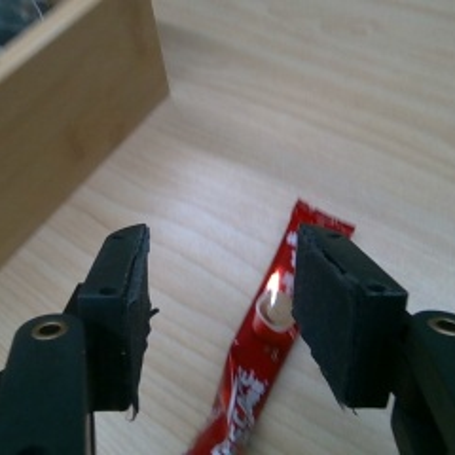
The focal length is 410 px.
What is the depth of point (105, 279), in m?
0.076
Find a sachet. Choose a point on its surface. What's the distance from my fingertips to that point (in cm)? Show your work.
Where the fingertips would meet: pixel (219, 251), depth ~ 11.2 cm
Sachet: pixel (256, 357), depth ~ 15.1 cm
Ahead = object depth - fingertip depth = 15.1 - 11.2 = 3.9 cm
Right of the fingertips ~ 1.7 cm
Down from the fingertips ~ 4.1 cm
Total distance = sqrt(ahead**2 + right**2 + down**2) = sqrt(3.9**2 + 1.7**2 + 4.1**2) = 5.9 cm
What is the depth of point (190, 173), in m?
0.211
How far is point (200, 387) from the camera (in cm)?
15.7
